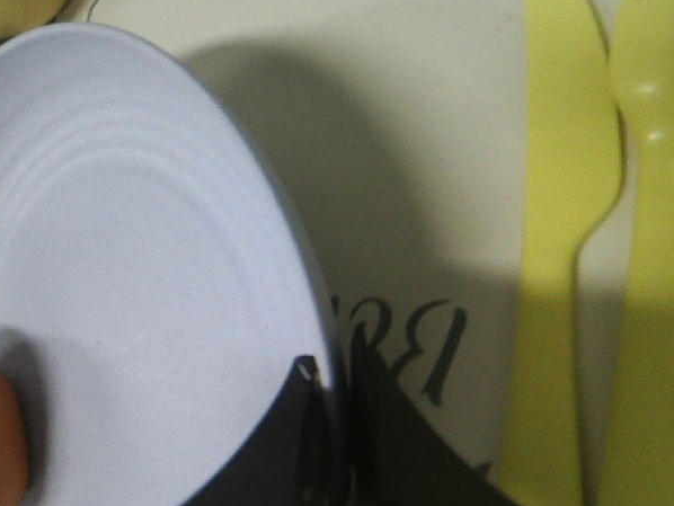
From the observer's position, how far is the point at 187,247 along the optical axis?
0.16 metres

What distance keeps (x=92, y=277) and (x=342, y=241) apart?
0.283 ft

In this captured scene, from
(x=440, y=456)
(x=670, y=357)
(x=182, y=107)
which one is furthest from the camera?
(x=182, y=107)

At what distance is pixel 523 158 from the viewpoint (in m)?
0.15

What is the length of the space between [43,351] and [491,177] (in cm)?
16.7

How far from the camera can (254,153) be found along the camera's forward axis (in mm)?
128

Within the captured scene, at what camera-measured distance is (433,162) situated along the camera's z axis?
16.5cm

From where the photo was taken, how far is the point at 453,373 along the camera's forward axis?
0.15 meters

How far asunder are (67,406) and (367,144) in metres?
0.14

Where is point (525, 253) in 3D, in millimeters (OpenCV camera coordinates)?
(49, 0, 145)

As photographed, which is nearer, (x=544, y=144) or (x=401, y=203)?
(x=544, y=144)

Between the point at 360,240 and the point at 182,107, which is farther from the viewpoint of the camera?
the point at 360,240

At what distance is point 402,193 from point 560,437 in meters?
0.08

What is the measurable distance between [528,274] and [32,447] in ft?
0.60

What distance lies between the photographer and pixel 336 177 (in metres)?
0.18

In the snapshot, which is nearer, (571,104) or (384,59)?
(571,104)

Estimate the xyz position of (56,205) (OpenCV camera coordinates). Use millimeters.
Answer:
(-100, -17, 198)

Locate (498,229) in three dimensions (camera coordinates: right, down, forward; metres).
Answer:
(0.044, -0.006, 0.152)

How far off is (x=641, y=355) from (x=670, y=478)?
0.03 m

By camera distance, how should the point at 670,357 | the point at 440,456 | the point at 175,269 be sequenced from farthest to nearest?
the point at 175,269 > the point at 670,357 > the point at 440,456

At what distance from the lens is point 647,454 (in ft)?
0.41

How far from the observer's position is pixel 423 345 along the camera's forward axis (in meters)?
0.16

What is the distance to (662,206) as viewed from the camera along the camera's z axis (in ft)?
0.43
